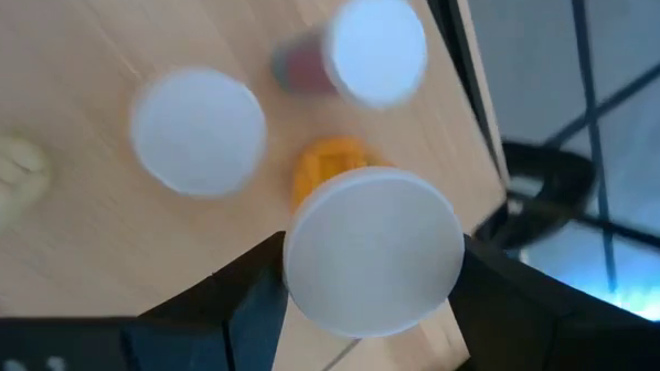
<question>which is nearer, pixel (195, 295) or pixel (40, 248)
Format: JSON</question>
<answer>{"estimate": "pixel (195, 295)"}</answer>
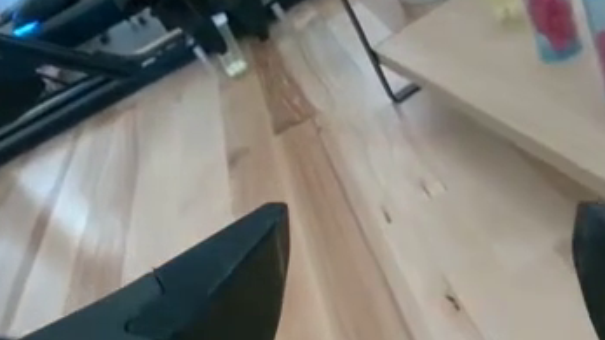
<question>which is nearer, pixel (244, 304) or pixel (121, 114)
Format: JSON</question>
<answer>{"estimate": "pixel (244, 304)"}</answer>
